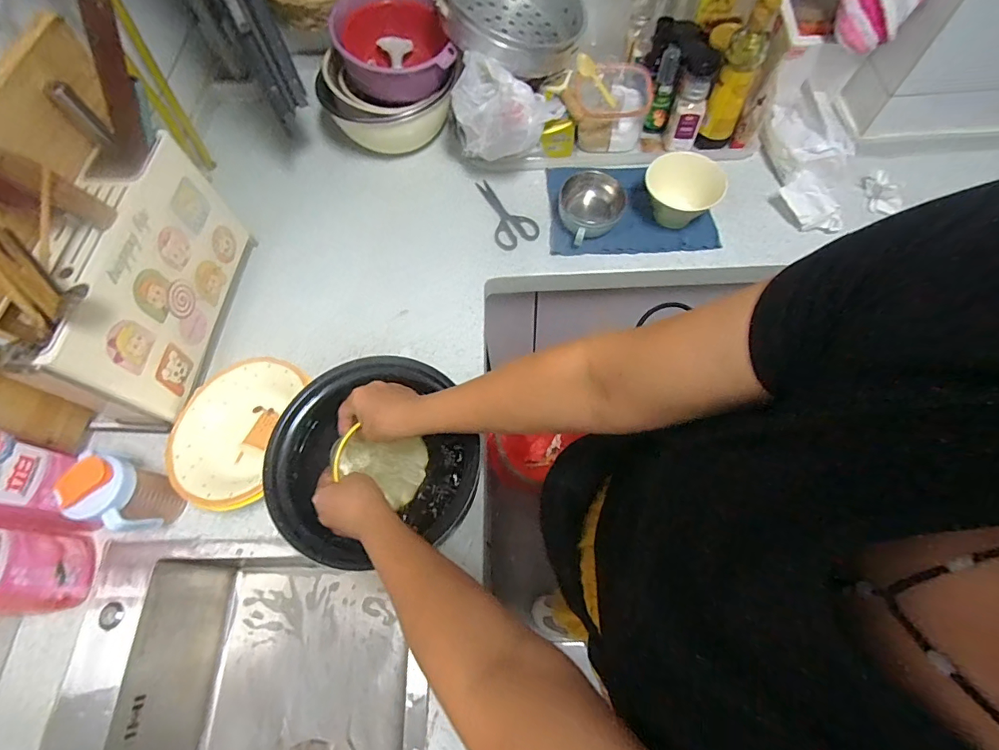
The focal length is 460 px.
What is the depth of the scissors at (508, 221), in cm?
83.5
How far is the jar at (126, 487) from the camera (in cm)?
56.6
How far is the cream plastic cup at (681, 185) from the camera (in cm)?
76.2
